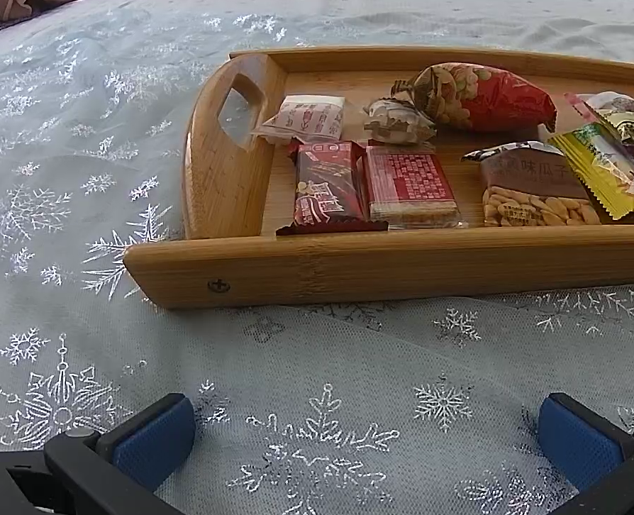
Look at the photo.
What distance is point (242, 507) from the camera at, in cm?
That's 12.2 cm.
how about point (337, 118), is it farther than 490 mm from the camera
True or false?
false
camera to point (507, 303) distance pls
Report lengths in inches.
6.9 in.
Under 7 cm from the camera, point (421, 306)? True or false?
false
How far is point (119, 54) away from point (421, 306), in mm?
Approximately 454 mm.
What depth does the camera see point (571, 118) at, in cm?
30.2 cm.
